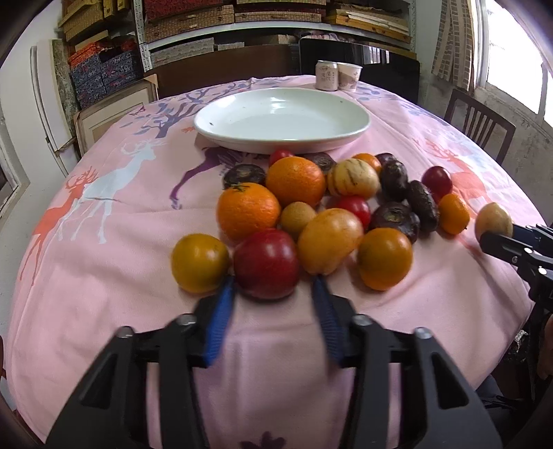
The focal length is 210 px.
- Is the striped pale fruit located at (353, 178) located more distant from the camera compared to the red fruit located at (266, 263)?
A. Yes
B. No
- A
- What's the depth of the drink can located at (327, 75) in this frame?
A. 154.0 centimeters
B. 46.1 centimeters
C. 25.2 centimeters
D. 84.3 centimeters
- B
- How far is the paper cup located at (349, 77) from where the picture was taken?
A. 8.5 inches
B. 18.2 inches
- B
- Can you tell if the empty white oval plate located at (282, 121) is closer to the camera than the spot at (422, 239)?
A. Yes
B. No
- B
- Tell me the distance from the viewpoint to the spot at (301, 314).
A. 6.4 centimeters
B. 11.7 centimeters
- B
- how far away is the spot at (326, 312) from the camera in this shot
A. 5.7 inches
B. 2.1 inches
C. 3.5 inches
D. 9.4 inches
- C
